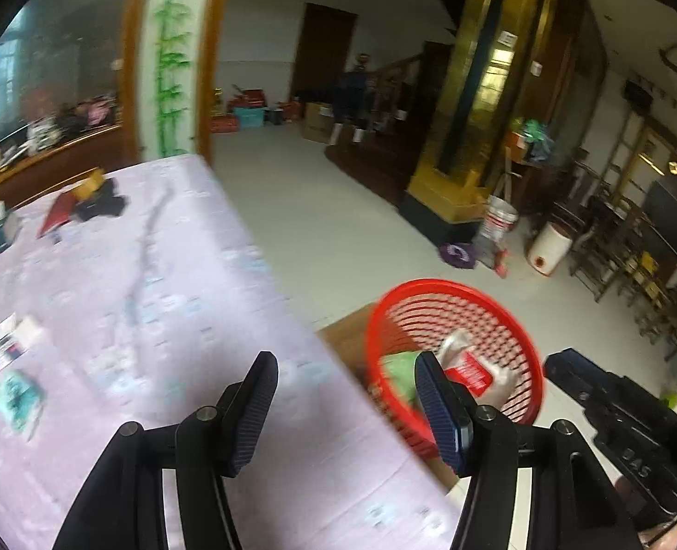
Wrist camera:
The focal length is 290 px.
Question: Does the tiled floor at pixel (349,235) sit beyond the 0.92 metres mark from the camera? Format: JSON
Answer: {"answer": true}

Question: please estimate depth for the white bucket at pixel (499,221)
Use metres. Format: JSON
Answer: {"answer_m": 1.88}

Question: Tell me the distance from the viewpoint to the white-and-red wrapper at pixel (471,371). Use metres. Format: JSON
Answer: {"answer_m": 0.31}

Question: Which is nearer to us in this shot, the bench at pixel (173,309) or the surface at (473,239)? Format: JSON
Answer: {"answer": "bench at pixel (173,309)"}

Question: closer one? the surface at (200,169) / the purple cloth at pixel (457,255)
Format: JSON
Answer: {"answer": "surface at (200,169)"}

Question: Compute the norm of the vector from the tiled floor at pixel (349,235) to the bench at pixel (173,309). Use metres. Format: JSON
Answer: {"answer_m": 1.61}

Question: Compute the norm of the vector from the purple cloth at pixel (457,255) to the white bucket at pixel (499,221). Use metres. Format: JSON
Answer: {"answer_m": 0.49}

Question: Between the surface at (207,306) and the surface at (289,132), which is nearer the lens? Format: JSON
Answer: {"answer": "surface at (207,306)"}

